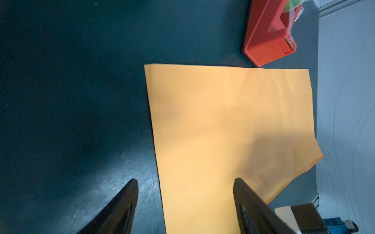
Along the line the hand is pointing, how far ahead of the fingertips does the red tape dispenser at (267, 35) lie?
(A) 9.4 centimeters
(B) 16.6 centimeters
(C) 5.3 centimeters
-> (B) 16.6 centimeters
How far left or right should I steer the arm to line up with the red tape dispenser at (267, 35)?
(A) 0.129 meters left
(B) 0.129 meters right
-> (B) 0.129 meters right
